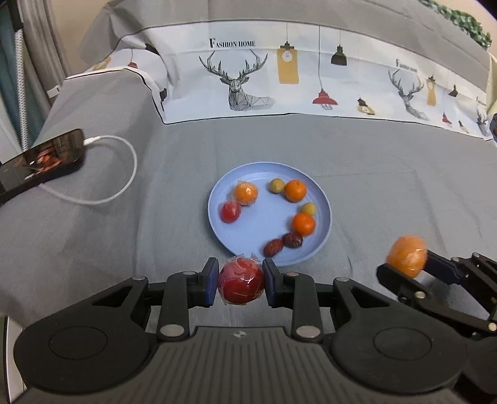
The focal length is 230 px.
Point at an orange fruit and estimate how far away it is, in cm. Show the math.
Pixel: (303, 223)
Endpoints: (293, 218), (313, 230)
Apparent span = sqrt((313 - 293)^2 + (230 - 218)^2) = 23 px
Actual span ≈ 3.7 cm
Depth = focal length * actual span / apparent span = 230 * 3.7 / 23 = 37.0 cm
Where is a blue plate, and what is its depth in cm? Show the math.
Pixel: (263, 222)
Endpoints: (209, 197), (330, 227)
Apparent span = sqrt((330 - 209)^2 + (227 - 197)^2) = 125 px
Actual span ≈ 20.3 cm
Depth = focal length * actual span / apparent span = 230 * 20.3 / 125 = 37.4 cm
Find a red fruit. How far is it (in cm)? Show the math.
Pixel: (232, 209)
Endpoints: (225, 222), (235, 201)
Apparent span = sqrt((235 - 225)^2 + (222 - 201)^2) = 23 px
Actual span ≈ 3.7 cm
Depth = focal length * actual span / apparent span = 230 * 3.7 / 23 = 37.0 cm
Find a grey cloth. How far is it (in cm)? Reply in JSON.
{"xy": [390, 180], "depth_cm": 44.1}
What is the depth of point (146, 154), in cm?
42.4
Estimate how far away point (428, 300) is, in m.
0.106
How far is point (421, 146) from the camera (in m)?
0.521
